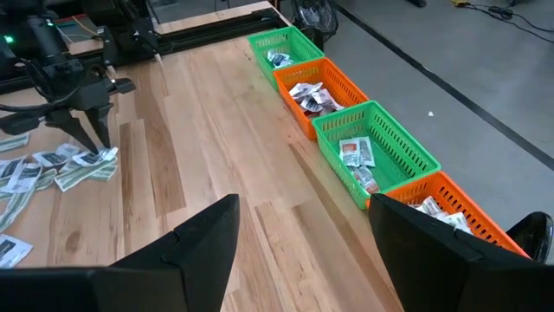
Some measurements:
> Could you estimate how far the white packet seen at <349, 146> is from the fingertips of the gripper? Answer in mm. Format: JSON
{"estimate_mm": 348}
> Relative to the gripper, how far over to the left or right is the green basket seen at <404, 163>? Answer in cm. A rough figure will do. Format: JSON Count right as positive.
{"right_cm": 17}
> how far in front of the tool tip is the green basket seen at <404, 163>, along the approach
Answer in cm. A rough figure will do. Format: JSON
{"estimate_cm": 28}
